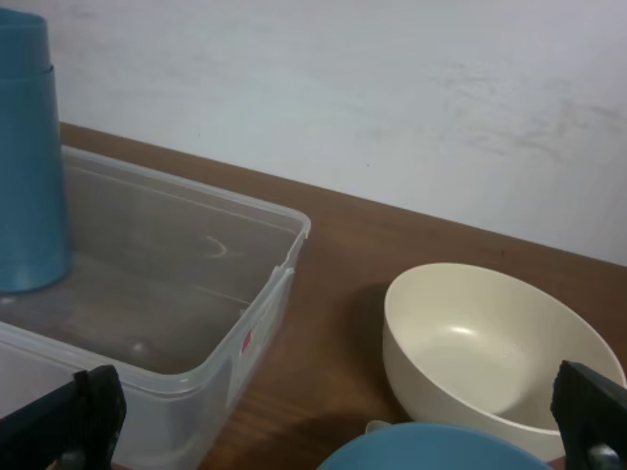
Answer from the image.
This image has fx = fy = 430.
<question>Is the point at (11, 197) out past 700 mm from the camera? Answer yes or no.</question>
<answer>no</answer>
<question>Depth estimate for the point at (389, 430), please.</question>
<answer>212 mm</answer>
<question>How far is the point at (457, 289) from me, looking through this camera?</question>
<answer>371 mm</answer>
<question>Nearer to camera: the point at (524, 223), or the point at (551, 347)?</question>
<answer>the point at (551, 347)</answer>
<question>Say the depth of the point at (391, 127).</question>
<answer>577 mm</answer>
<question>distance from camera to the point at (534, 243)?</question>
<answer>596 mm</answer>
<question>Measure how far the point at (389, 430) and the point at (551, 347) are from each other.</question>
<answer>201 mm</answer>
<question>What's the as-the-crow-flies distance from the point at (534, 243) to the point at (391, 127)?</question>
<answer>266 mm</answer>
